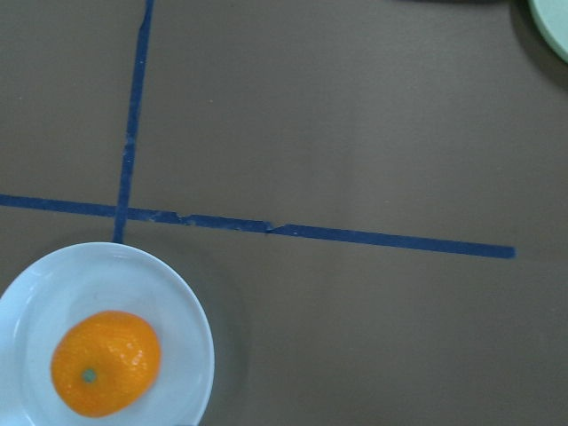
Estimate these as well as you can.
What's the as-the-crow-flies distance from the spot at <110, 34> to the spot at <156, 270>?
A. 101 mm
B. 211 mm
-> B
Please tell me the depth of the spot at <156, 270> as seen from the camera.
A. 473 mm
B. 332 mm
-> B
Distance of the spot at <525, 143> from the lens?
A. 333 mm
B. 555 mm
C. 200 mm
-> A
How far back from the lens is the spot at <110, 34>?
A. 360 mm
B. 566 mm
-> A
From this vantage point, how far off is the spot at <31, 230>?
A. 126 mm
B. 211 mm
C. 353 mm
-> C
